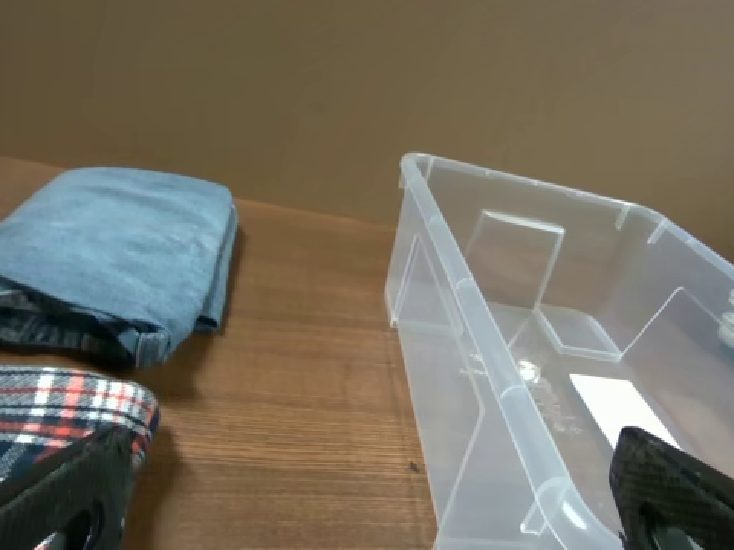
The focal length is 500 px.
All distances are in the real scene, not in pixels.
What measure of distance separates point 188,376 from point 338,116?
34.8 centimetres

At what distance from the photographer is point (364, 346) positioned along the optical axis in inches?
16.34

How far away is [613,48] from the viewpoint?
1.813 feet

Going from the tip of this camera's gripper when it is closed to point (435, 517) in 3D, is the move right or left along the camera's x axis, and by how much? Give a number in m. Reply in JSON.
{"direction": "right", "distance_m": 0.039}

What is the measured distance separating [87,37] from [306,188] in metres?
0.27

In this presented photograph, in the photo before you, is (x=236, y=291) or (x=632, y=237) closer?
(x=236, y=291)

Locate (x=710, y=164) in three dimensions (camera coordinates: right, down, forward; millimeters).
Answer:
(454, -147, 643)

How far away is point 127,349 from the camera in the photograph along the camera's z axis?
0.30 metres

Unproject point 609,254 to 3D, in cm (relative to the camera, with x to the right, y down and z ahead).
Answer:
(25.2, -2.1, 51.1)

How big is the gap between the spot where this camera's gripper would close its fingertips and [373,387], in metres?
0.28

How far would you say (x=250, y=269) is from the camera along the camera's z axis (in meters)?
0.47

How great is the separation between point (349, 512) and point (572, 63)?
52.7 cm

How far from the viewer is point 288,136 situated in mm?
572

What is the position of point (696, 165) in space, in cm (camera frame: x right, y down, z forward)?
(43.5, -14.4, 64.2)

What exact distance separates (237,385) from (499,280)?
0.29 m

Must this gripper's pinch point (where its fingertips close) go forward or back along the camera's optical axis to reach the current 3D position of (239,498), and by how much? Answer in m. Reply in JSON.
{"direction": "forward", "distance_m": 0.177}

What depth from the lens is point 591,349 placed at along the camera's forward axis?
0.49 m

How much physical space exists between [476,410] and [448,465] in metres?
0.06

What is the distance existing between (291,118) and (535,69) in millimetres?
283

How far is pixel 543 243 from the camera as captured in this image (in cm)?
49.8

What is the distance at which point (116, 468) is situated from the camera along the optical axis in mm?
91

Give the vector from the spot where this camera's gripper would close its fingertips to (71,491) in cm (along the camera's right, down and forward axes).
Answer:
(-4.7, 0.0, -1.8)

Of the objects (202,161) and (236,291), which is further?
(202,161)

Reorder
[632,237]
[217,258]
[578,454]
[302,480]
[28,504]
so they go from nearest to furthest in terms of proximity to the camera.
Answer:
[28,504], [302,480], [578,454], [217,258], [632,237]

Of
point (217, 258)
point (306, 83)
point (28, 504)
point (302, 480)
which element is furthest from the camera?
point (306, 83)

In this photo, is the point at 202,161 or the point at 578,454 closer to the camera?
the point at 578,454

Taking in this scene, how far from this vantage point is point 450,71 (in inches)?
21.67
